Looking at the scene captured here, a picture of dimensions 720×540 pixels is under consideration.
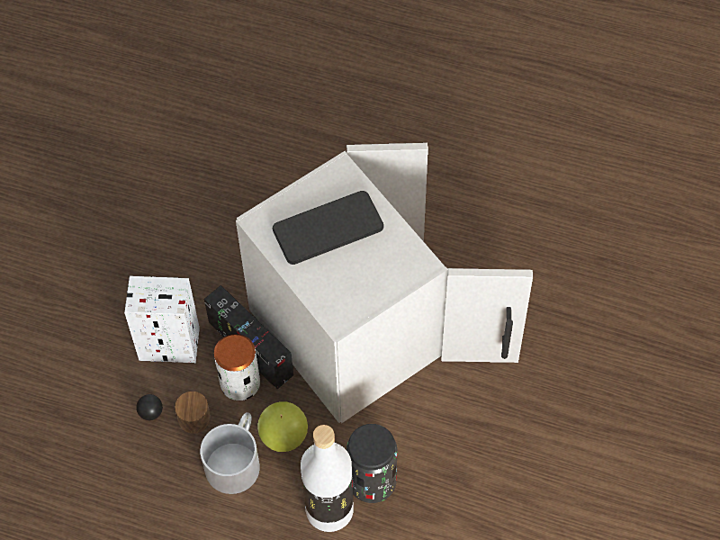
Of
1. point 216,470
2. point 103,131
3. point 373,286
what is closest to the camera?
point 373,286

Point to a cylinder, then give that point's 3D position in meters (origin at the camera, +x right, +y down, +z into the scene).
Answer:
(193,412), at (-0.268, 0.229, 2.591)

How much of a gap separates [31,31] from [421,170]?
2.906 ft

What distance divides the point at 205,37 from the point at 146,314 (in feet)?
2.27

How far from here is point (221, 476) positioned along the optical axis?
2513 mm

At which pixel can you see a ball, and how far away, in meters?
(149,407), 2.607 meters

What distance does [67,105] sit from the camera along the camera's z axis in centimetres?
294.2

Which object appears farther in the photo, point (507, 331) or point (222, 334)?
point (222, 334)

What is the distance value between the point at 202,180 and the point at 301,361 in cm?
43.0

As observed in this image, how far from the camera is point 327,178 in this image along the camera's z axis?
2.51 metres

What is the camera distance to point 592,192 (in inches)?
111.83

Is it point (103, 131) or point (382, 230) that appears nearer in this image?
point (382, 230)

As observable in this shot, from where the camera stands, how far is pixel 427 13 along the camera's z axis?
3.03m

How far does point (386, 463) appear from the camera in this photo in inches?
96.25

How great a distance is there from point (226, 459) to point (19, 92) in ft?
2.73

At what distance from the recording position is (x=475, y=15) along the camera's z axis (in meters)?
3.03

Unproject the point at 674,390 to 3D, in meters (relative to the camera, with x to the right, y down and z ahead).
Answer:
(0.517, 0.198, 2.655)

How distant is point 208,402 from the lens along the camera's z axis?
2654 mm

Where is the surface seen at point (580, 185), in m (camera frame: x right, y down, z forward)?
(0.389, -0.148, 2.847)
